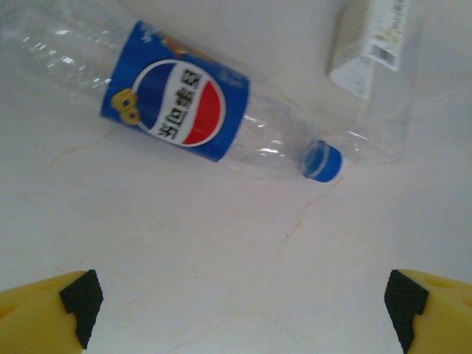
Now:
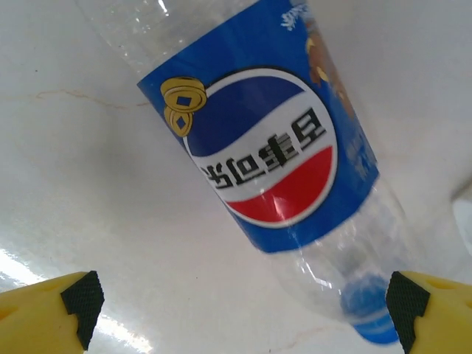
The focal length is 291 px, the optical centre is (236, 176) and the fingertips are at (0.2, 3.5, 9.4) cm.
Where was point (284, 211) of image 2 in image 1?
[209, 126]
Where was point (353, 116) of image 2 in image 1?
[215, 62]
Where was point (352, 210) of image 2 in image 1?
[244, 104]
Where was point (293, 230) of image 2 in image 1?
[222, 133]
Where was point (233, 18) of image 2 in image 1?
[121, 53]
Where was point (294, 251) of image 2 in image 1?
[232, 145]
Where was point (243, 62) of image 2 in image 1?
[138, 68]
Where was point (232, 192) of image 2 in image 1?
[180, 134]
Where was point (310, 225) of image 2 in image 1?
[228, 124]
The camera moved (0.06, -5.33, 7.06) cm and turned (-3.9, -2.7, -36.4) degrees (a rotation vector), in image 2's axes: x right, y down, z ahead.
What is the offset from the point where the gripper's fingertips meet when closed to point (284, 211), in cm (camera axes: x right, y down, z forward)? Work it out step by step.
Match in image 1: (209, 126)
Lens distortion: small
With the camera's turn undone = (209, 126) rotated by (3.9, 2.7, 36.4) degrees = (263, 105)
Disparity in y = 105 - 211 = -106 px
Pixels from centre = 105 - 176 = -71 px
Depth = (focal length * move down - pixels from centre * move ahead) / disparity = (291 * (-5.33) - (-71) * 7.06) / (-106) = (-1551.03 - (-501.26)) / (-106) = -1049.77 / (-106) = 9.9 cm
Right of the camera = (x - centre x) * depth / focal length = (284 - 236) * 9.9 / 291 = 1.6 cm
Down from the camera = (y - centre y) * depth / focal length = (211 - 176) * 9.9 / 291 = 1.2 cm
Offset = (right, down, depth) - fingertips = (1.6, 1.2, 9.9) - (0.2, 3.5, 9.4) = (1.4, -2.3, 0.5) cm
Would closing now pinch that exact spot? no
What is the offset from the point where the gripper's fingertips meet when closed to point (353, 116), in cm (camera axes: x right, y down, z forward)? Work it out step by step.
Match in image 1: (215, 62)
Lens distortion: small
With the camera's turn undone = (215, 62) rotated by (3.9, 2.7, 36.4) degrees = (308, 54)
Disparity in y = 54 - 116 = -62 px
Pixels from centre = 54 - 176 = -122 px
Depth = (focal length * move down - pixels from centre * move ahead) / disparity = (291 * (-5.33) - (-122) * 7.06) / (-62) = (-1551.03 - (-861.32)) / (-62) = -689.71 / (-62) = 11.1 cm
Right of the camera = (x - centre x) * depth / focal length = (353 - 236) * 11.1 / 291 = 4.5 cm
Down from the camera = (y - centre y) * depth / focal length = (116 - 176) * 11.1 / 291 = -2.3 cm
Offset = (right, down, depth) - fingertips = (4.5, -2.3, 11.1) - (0.2, 3.5, 9.4) = (4.3, -5.8, 1.7) cm
Would closing now pinch that exact spot? no
